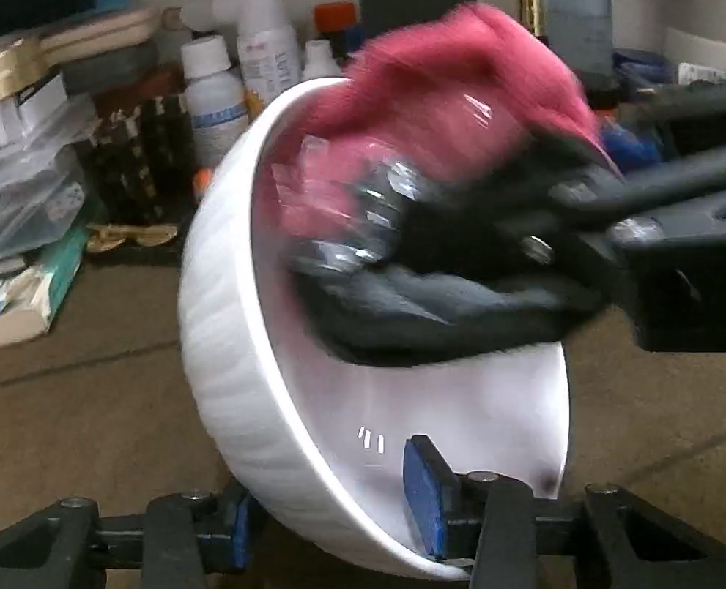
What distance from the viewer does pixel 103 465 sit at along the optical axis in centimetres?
18.2

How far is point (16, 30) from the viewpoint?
29.4 centimetres

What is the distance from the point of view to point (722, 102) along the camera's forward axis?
0.110 m

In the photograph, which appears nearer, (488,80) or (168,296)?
(488,80)

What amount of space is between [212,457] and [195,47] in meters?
0.271

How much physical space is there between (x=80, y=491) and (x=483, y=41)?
0.632ft

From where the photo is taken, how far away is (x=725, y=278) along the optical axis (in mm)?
63

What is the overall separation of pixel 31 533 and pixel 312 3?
1.328 ft

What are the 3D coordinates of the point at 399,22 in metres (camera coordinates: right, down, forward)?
(0.021, -0.149, 0.272)

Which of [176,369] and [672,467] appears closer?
[672,467]

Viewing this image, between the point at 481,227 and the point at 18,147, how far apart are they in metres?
0.248

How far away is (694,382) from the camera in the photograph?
189 millimetres

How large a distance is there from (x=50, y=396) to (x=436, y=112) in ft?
0.658

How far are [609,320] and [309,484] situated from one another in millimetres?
181

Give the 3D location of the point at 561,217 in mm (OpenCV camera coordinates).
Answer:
(37, -15, 96)

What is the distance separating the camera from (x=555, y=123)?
10.5 centimetres

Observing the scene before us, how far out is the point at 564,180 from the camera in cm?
10.0

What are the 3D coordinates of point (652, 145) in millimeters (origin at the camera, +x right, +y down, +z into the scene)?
(73, -39, 121)

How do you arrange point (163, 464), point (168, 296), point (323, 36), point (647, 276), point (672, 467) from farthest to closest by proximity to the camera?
point (323, 36) → point (168, 296) → point (163, 464) → point (672, 467) → point (647, 276)

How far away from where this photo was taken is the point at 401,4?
26.7 centimetres

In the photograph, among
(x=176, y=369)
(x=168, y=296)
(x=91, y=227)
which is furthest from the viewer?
(x=91, y=227)

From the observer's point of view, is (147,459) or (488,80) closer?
(488,80)

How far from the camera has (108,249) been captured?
0.966 ft
